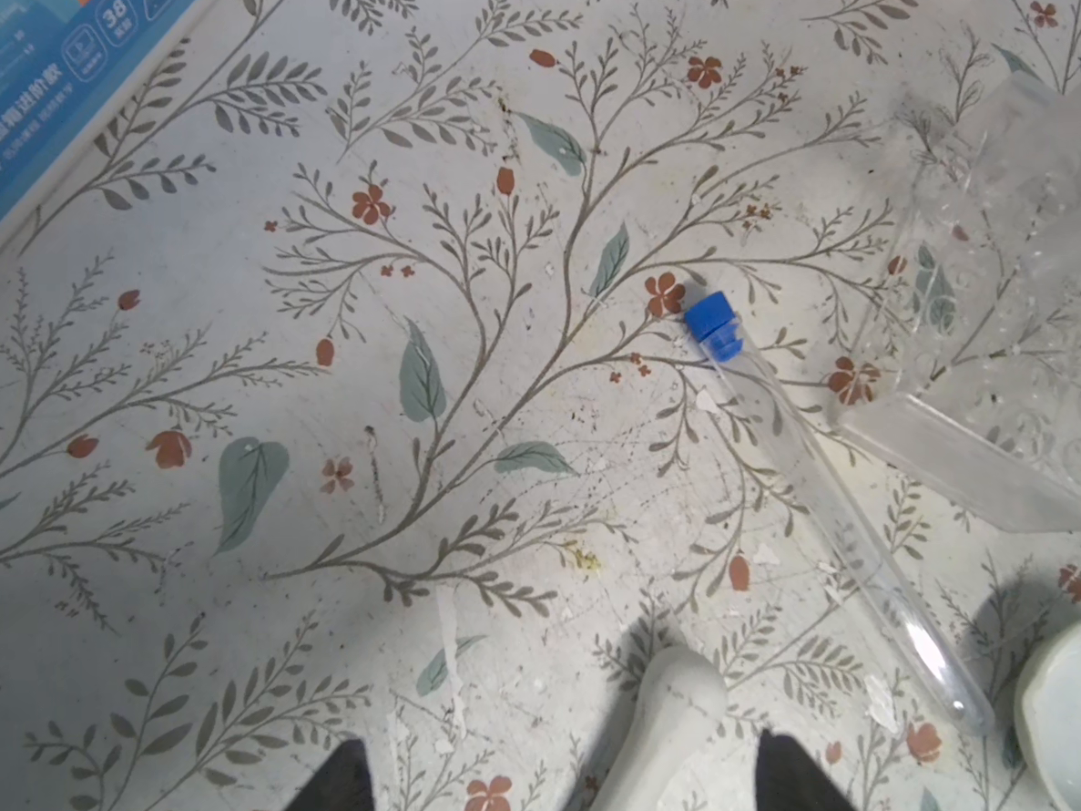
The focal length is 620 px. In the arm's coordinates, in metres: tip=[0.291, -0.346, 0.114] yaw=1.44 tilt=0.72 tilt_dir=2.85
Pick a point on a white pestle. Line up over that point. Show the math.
White pestle: pixel (681, 701)
Where the gripper would land: (512, 681)
Error right in the image ≈ 0.046 m
Error up in the image ≈ -0.003 m
Image right, in the arm's axes = (cos(yaw), sin(yaw)) = (cos(1.44), sin(1.44)) = (0.130, 0.991)
Image up, in the arm's axes = (-sin(yaw), cos(yaw)) = (-0.991, 0.130)
Move = error right · image right + error up · image up = 0.046 · (0.130, 0.991) + (-0.003) · (-0.991, 0.130) = (0.009, 0.045) m
New position = tip + move = (0.291, -0.346) + (0.009, 0.045) = (0.300, -0.301) m
Length of the move = √(0.009² + 0.045²) = 0.046 m
Lined up before the move (within 0.02 m)? 0.046 ≥ 0.02, so no
